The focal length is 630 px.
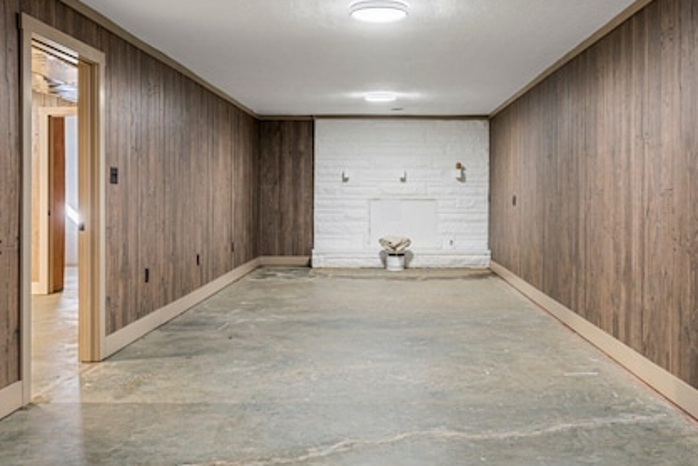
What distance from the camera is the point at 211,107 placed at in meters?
7.02

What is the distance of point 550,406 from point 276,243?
273 inches

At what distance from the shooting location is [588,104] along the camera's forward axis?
15.8 ft

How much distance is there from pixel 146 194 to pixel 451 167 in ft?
18.2

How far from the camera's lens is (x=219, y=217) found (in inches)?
292

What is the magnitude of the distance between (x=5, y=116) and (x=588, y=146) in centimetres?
394

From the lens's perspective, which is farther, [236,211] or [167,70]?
[236,211]

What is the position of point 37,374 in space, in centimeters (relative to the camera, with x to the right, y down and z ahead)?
(-191, 87, 404)

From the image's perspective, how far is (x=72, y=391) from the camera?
3.69 meters

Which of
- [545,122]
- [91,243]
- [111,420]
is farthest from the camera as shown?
[545,122]

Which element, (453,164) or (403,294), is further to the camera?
(453,164)

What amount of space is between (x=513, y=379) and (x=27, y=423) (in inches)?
102

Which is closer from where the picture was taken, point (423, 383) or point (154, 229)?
point (423, 383)

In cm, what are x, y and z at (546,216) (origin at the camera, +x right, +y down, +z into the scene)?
(196, -17, 618)

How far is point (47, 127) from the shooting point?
7138 millimetres

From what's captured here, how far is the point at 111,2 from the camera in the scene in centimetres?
383

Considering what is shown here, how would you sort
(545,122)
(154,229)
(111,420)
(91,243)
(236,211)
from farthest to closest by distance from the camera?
(236,211) → (545,122) → (154,229) → (91,243) → (111,420)

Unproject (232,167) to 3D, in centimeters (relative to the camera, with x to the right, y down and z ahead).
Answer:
(-147, -84, 810)

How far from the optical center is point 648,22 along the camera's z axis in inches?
143

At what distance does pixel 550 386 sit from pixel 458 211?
615cm

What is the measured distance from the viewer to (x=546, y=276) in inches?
240

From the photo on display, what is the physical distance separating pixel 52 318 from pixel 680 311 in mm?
5120

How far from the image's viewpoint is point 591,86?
472cm
